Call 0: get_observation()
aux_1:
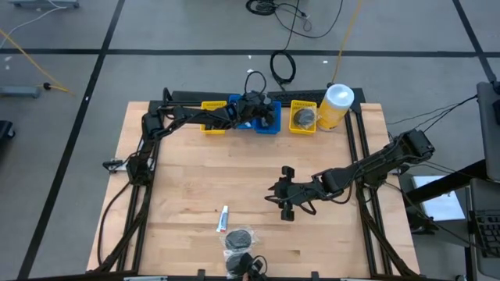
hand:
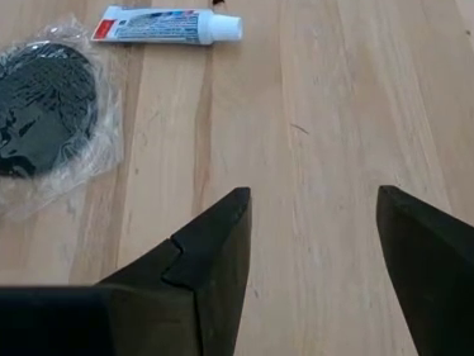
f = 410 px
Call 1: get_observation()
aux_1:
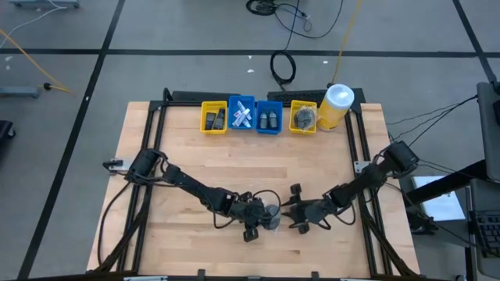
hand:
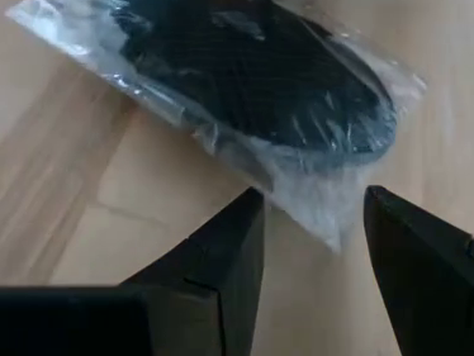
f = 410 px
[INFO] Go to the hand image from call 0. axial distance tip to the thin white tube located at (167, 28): 187 millimetres
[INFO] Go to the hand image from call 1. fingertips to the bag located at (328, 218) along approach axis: 9 millimetres
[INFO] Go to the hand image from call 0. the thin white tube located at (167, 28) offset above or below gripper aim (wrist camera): 25 millimetres up
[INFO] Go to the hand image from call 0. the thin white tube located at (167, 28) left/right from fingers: 84 millimetres to the left
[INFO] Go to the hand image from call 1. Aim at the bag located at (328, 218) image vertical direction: Down
